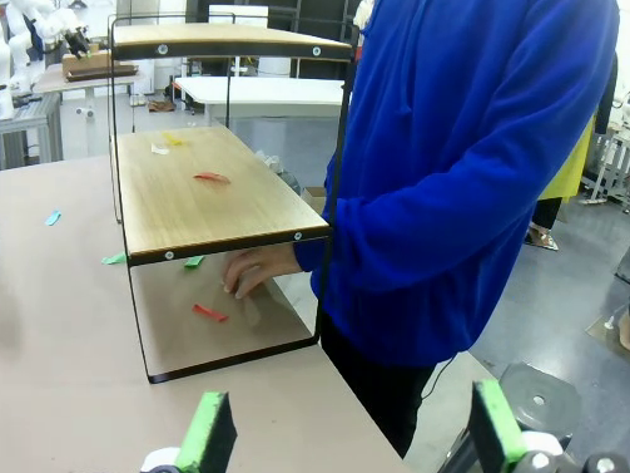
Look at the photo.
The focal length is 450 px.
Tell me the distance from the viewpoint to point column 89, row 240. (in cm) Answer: about 70.1 centimeters
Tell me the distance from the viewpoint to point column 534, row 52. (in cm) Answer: about 37.3 centimeters
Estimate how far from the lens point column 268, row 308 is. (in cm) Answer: about 59.6 centimeters
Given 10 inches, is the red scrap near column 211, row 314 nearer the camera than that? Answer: no
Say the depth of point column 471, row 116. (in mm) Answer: about 443 millimeters
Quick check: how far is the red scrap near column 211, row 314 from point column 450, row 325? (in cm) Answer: about 31.4 centimeters
